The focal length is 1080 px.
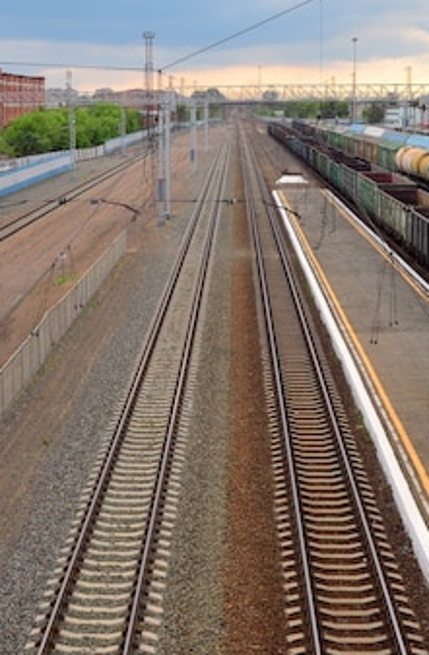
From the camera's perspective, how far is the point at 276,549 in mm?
17898

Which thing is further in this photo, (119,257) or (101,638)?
(119,257)

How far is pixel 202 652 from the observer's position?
1449 centimetres

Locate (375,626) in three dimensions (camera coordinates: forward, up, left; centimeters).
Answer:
(1505, -420, -226)

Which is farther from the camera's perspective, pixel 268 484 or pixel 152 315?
pixel 152 315

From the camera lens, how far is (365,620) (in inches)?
610

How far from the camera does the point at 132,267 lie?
50264 millimetres

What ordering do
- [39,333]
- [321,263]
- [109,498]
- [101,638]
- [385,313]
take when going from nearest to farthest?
[101,638] → [109,498] → [39,333] → [385,313] → [321,263]

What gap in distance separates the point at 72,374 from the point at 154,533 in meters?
12.4

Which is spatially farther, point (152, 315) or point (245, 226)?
point (245, 226)

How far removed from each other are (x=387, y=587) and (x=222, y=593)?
2476 mm

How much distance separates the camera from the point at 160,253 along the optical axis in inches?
2136

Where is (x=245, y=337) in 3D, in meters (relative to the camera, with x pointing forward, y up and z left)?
(34.81, -0.32, -1.00)

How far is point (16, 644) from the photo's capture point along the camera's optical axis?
14766 millimetres

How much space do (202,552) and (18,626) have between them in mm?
3641

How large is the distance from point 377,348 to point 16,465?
12.9 m

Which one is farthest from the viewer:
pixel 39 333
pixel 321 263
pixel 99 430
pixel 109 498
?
pixel 321 263

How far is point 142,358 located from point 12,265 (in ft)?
73.0

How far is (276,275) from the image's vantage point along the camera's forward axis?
46842mm

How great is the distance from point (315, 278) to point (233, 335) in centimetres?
934

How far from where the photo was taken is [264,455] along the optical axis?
2268 centimetres

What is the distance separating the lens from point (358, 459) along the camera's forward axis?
72.7 ft

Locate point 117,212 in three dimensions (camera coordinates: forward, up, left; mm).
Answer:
(74919, 7899, 6710)
